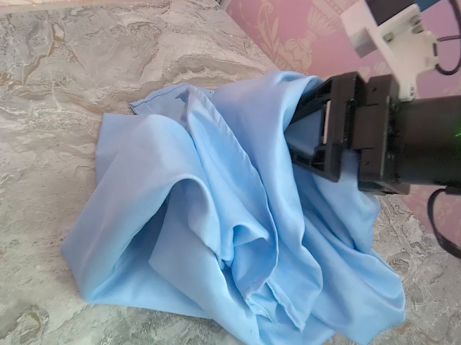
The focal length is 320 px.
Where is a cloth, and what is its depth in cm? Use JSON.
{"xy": [229, 217], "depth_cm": 21.0}
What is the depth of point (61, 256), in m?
0.266
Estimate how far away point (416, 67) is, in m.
0.232
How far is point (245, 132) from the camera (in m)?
0.236
